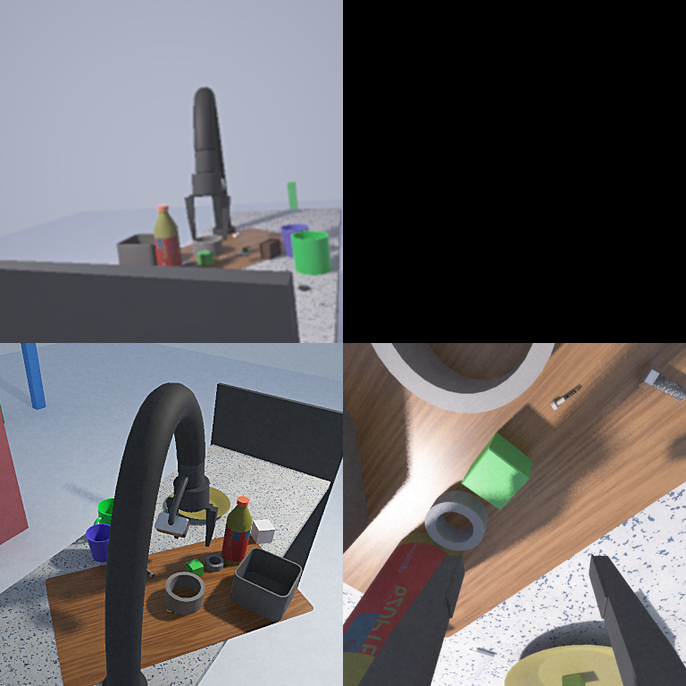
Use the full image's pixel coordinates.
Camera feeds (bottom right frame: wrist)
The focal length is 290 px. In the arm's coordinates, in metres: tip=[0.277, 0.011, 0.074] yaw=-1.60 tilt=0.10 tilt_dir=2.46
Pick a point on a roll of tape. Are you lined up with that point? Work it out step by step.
Roll of tape: pixel (451, 533)
Going straight down, the gripper lands at: (532, 499)
Error right in the image ≈ -0.071 m
Error up in the image ≈ -0.031 m
Image right, in the arm's axes = (cos(yaw), sin(yaw)) = (cos(-1.60), sin(-1.60)) = (-0.029, -1.000)
Image up, in the arm's axes = (-sin(yaw), cos(yaw)) = (1.000, -0.029)
Move = error right × image right + error up × image up = -0.071 × (-0.029, -1.000) + (-0.031) × (1.000, -0.029) = (-0.029, 0.072) m
New position = tip + move = (0.277, 0.011) + (-0.029, 0.072) = (0.248, 0.083) m
Length of the move = √((-0.029)² + 0.072²) = 0.078 m
Lined up (within 0.02 m)? 0.078 ≥ 0.02, so no
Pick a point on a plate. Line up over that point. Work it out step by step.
Plate: pixel (566, 664)
Going straight down, the gripper lands at: (532, 499)
Error right in the image ≈ 0.046 m
Error up in the image ≈ -0.240 m
Image right, in the arm's axes = (cos(yaw), sin(yaw)) = (cos(-1.60), sin(-1.60)) = (-0.029, -1.000)
Image up, in the arm's axes = (-sin(yaw), cos(yaw)) = (1.000, -0.029)
Move = error right × image right + error up × image up = 0.046 × (-0.029, -1.000) + (-0.240) × (1.000, -0.029) = (-0.241, -0.039) m
New position = tip + move = (0.277, 0.011) + (-0.241, -0.039) = (0.036, -0.028) m
Length of the move = √((-0.241)² + (-0.039)²) = 0.244 m
Already lined up (within 0.02 m)? 0.244 ≥ 0.02, so no
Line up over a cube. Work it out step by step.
Cube: pixel (498, 472)
Going straight down, the gripper lands at: (532, 499)
Error right in the image ≈ -0.021 m
Error up in the image ≈ 0.040 m
Image right, in the arm's axes = (cos(yaw), sin(yaw)) = (cos(-1.60), sin(-1.60)) = (-0.029, -1.000)
Image up, in the arm's axes = (-sin(yaw), cos(yaw)) = (1.000, -0.029)
Move = error right × image right + error up × image up = -0.021 × (-0.029, -1.000) + 0.040 × (1.000, -0.029) = (0.041, 0.020) m
New position = tip + move = (0.277, 0.011) + (0.041, 0.020) = (0.318, 0.031) m
Length of the move = √(0.041² + 0.020²) = 0.046 m
Already lined up (within 0.02 m)? 0.046 ≥ 0.02, so no
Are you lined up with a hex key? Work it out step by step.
Hex key: pixel (486, 662)
Going straight down, the gripper lands at: (532, 499)
Error right in the image ≈ -0.058 m
Error up in the image ≈ -0.247 m
Image right, in the arm's axes = (cos(yaw), sin(yaw)) = (cos(-1.60), sin(-1.60)) = (-0.029, -1.000)
Image up, in the arm's axes = (-sin(yaw), cos(yaw)) = (1.000, -0.029)
Move = error right × image right + error up × image up = -0.058 × (-0.029, -1.000) + (-0.247) × (1.000, -0.029) = (-0.245, 0.065) m
New position = tip + move = (0.277, 0.011) + (-0.245, 0.065) = (0.032, 0.076) m
Length of the move = √((-0.245)² + 0.065²) = 0.253 m
Lined up (within 0.02 m)? 0.253 ≥ 0.02, so no
